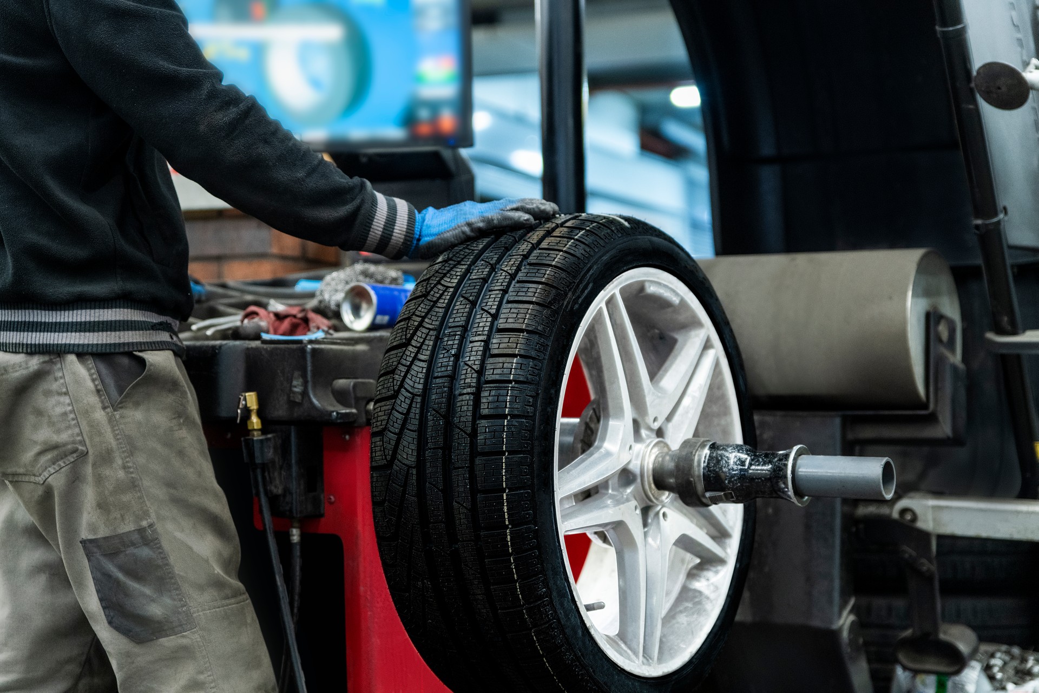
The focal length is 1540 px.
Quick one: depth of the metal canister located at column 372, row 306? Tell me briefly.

About 2.15 meters.

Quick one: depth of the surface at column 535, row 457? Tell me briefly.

About 1.73 meters.

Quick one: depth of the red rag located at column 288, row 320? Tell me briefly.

About 2.18 meters.

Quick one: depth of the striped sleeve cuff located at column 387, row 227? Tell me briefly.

About 1.93 meters.

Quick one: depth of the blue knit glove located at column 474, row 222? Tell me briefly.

About 1.92 meters.

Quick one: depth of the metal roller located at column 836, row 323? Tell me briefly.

About 2.23 meters.

